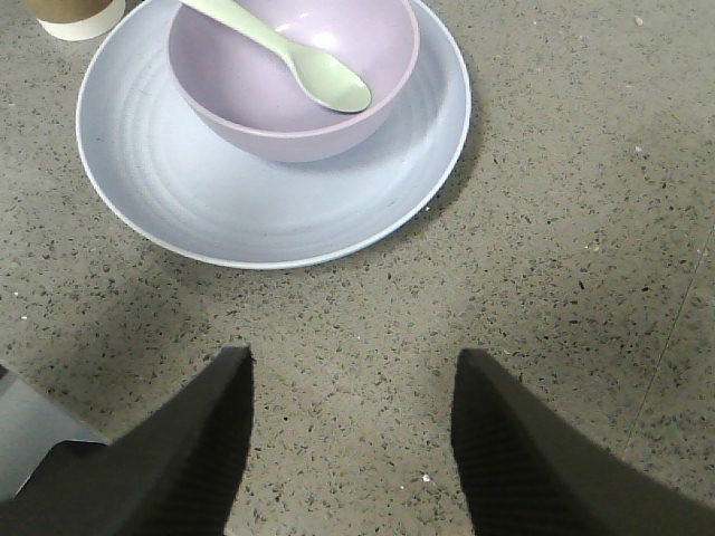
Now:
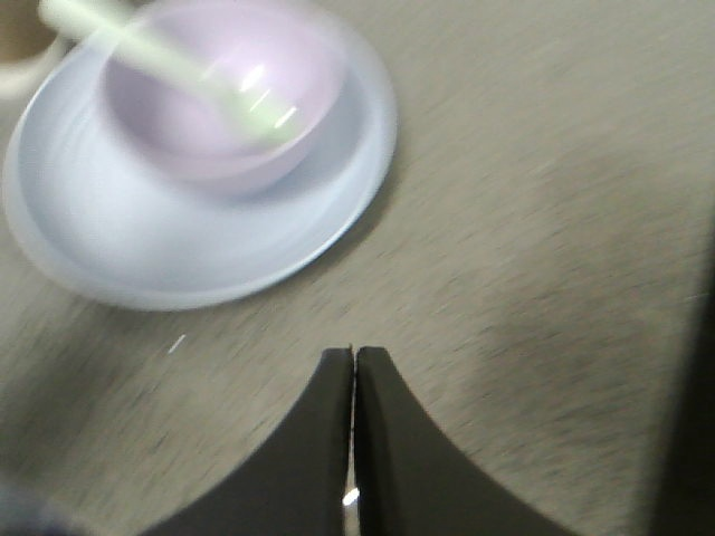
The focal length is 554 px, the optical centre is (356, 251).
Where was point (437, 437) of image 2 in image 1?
on the gripper
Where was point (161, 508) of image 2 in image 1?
hidden
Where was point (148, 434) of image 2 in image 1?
hidden
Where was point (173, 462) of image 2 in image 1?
hidden
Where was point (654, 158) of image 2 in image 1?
out of view
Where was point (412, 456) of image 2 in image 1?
on the gripper
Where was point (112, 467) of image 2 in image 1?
hidden
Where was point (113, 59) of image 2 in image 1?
[184, 13]
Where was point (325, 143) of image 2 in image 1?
[400, 116]
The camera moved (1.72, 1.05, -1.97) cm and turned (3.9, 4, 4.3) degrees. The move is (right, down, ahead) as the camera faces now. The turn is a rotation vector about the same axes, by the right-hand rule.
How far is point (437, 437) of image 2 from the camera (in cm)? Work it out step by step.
Match in image 1: it moves with the camera, so can't triangulate
Depth ≈ 8.3 cm
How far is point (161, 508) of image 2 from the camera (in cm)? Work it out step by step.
Match in image 1: hidden, so can't triangulate
Depth ≈ 26.3 cm
